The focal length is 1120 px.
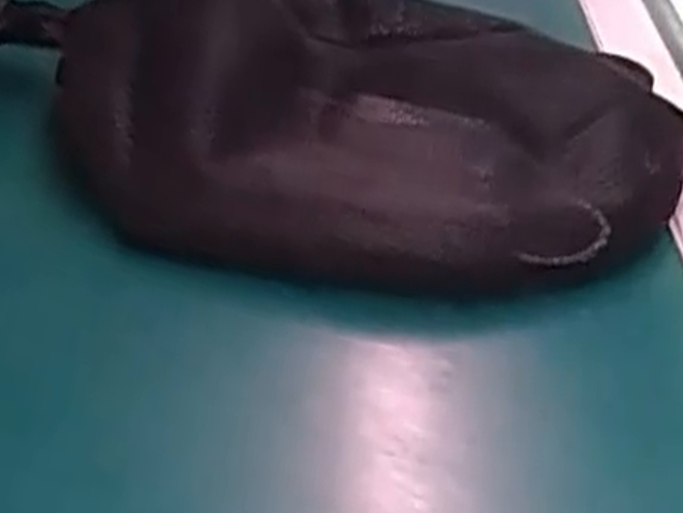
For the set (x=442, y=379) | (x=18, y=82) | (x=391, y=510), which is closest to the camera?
(x=391, y=510)

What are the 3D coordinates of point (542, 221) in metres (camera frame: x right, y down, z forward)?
(0.076, -0.013, 0.426)

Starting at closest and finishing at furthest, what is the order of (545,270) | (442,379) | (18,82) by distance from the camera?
(442,379) < (545,270) < (18,82)

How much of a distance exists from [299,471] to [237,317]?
0.08 m

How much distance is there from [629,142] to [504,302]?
0.09 meters

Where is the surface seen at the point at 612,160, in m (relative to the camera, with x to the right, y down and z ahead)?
(0.109, -0.038, 0.451)

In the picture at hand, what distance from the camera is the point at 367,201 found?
42.2 cm

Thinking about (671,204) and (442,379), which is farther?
(671,204)

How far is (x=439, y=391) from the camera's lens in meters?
0.38

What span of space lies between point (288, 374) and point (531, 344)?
9.0 cm

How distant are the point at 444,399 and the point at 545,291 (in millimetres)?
72

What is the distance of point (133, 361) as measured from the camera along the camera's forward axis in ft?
1.27

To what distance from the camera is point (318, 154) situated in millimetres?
456

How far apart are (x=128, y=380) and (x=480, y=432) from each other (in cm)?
11.9

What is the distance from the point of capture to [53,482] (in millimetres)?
345

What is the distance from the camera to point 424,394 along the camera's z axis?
0.38 meters

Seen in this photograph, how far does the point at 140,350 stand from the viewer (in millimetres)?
392

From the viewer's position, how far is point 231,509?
339 millimetres

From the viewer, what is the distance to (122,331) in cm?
39.8

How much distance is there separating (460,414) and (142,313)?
121 millimetres

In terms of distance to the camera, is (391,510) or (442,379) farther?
(442,379)

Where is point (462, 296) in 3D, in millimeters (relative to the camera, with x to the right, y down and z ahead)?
(46, 15, 426)

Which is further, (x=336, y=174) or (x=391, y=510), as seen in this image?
(x=336, y=174)
